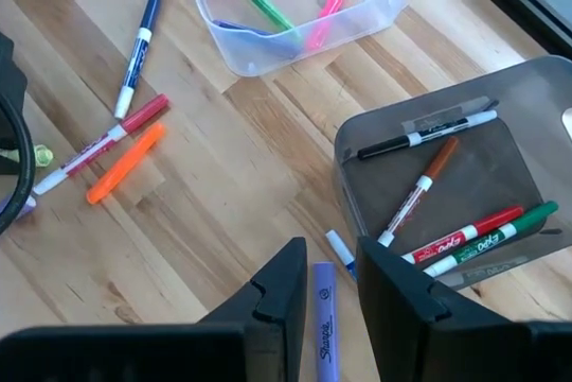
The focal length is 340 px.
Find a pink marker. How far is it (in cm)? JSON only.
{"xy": [131, 123], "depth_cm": 30.4}
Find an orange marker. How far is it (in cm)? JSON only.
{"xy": [133, 155], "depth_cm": 30.0}
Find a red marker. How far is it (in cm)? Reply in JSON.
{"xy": [499, 219], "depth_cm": 29.4}
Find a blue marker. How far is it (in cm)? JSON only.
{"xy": [148, 21], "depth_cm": 32.1}
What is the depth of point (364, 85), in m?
0.327
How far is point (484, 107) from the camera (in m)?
0.311
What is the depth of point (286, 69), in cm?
32.7
